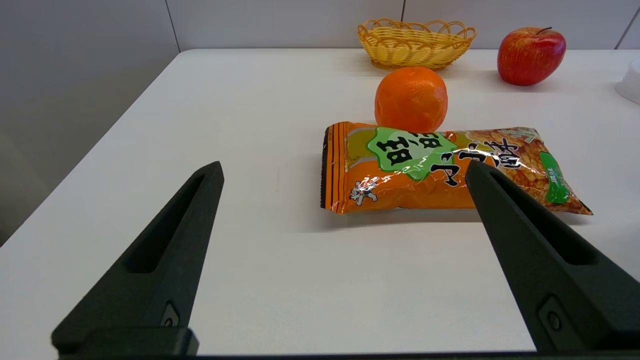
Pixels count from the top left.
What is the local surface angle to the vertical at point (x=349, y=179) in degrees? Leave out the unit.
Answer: 56
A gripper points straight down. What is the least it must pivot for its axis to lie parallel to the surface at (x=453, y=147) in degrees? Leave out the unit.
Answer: 88
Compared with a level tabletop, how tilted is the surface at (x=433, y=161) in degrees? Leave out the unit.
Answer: 21
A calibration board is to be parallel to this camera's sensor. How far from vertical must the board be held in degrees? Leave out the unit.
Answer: 40
